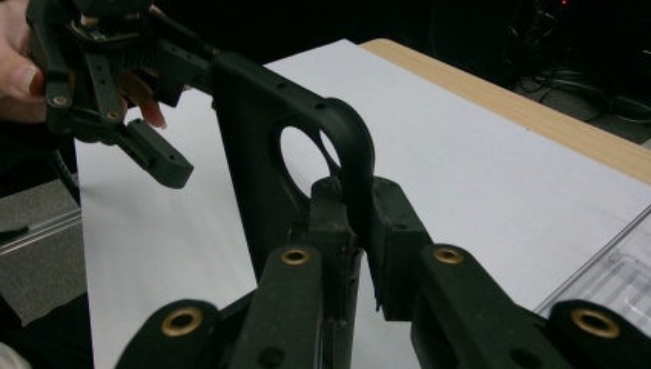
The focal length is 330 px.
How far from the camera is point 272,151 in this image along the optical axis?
0.108 meters

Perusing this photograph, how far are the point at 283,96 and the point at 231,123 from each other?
0.108ft

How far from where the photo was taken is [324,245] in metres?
0.073

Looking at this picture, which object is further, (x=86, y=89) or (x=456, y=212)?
(x=456, y=212)

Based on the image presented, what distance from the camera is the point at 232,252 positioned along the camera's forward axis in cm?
31.2

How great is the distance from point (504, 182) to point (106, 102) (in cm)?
35.2

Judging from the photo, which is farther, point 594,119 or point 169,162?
point 594,119

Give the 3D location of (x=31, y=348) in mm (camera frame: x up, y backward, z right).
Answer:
(-170, -343, -303)

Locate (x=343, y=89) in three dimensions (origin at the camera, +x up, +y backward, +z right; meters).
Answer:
(0.146, -0.519, 0.028)

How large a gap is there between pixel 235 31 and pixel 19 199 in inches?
43.88

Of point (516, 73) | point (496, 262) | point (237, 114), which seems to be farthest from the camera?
point (516, 73)

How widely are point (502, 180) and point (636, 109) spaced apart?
64.28 inches

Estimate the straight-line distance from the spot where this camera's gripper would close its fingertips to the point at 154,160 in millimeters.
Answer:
125

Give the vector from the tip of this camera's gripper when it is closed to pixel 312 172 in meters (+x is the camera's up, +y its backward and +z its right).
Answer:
(0.019, -0.273, -0.023)

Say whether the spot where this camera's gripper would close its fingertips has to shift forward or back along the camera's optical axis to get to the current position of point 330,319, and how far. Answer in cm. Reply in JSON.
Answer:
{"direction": "back", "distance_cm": 3.6}

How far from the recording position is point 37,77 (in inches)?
7.45

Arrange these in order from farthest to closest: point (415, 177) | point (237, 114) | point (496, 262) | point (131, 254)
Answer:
point (415, 177), point (131, 254), point (496, 262), point (237, 114)

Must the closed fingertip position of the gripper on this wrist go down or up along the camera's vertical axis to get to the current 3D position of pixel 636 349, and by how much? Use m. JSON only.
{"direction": "down", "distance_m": 0.018}

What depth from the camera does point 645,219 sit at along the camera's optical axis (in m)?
0.299

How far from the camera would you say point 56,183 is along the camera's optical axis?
1.406m

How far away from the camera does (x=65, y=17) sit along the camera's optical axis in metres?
0.188

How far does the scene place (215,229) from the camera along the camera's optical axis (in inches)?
13.17

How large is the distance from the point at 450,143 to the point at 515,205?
10.9 centimetres

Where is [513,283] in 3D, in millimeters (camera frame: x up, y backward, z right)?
(-80, -267, 152)

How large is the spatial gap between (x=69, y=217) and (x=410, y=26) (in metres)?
1.622

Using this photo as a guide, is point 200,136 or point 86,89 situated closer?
point 86,89

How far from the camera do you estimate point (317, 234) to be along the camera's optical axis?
0.239 ft
